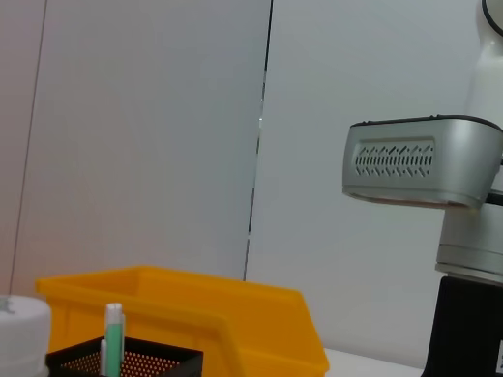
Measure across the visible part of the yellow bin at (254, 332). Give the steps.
Real size ≈ 23.5 cm
Edges: (47, 301), (321, 345)
Apparent size = √((321 - 47)² + (345 - 301)²) = 278 px
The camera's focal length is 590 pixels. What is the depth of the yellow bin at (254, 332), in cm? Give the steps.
Depth = focal length · real size / apparent size = 590 · 23.5 / 278 = 49.9 cm
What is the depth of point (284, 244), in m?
0.867
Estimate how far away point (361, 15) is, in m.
0.857
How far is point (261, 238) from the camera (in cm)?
88.2
